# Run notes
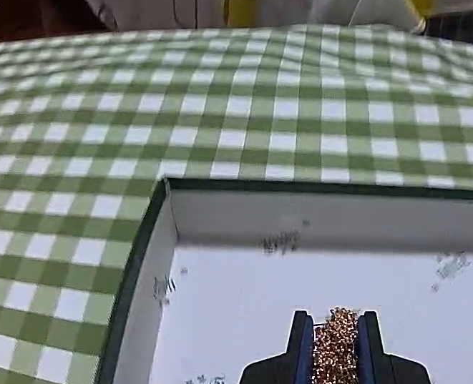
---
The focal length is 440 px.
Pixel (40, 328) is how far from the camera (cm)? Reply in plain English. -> That's 16.9 cm.
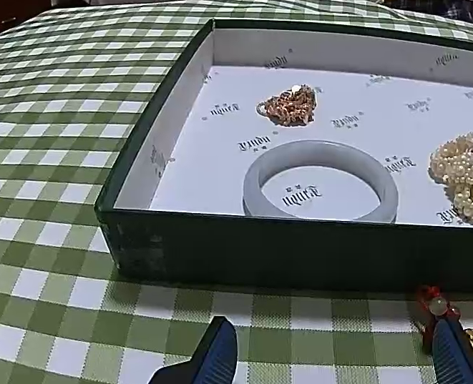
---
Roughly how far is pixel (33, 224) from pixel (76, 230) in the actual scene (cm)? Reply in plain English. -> The distance is about 2.5 cm.
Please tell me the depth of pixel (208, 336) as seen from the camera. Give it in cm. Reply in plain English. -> 10.8 cm.
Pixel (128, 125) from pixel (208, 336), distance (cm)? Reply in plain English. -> It comes to 17.7 cm.
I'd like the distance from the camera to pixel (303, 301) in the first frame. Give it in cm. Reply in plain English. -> The camera is 16.9 cm from pixel (303, 301) in the first frame.
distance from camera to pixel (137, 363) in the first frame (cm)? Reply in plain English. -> About 14.2 cm.
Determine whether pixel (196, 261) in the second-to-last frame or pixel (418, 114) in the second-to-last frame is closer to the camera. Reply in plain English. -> Pixel (196, 261) in the second-to-last frame is nearer the lens.
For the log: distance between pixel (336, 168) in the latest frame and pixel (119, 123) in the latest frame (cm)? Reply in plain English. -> Looks like 13.3 cm.
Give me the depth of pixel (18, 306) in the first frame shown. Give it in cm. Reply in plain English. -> Depth: 17.7 cm.
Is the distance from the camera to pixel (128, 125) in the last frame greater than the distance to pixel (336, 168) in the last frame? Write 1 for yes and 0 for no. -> 1
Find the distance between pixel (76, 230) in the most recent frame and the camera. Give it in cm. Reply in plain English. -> That's 19.0 cm.
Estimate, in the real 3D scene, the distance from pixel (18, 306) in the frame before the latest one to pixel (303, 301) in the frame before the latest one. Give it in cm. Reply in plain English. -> Roughly 12.7 cm.
